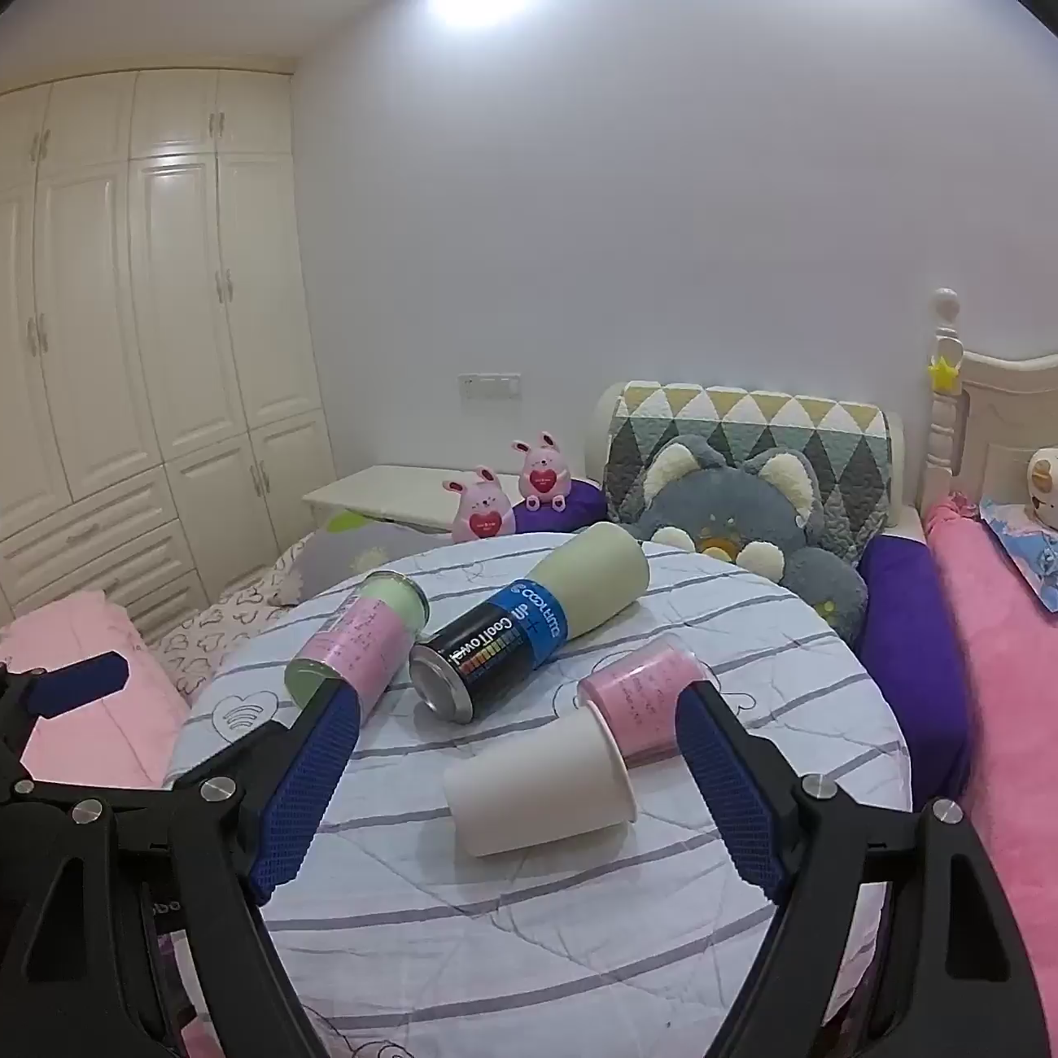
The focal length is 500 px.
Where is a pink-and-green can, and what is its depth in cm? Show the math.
Location: (354, 644)
Edge pixels: (327, 621), (395, 675)
Apparent span = √((395 − 327)² + (675 − 621)²) = 87 px
Actual span ≈ 6.4 cm
Distance = focal length × actual span ÷ apparent span = 500 × 6.4 ÷ 87 = 36.8 cm
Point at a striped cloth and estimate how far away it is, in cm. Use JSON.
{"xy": [525, 896], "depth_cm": 21.5}
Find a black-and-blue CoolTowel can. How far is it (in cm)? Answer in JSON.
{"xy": [525, 627], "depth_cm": 35.9}
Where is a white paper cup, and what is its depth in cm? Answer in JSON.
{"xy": [545, 794], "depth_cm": 22.3}
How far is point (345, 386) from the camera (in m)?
1.941
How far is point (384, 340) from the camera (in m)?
1.715
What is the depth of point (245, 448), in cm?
181.6
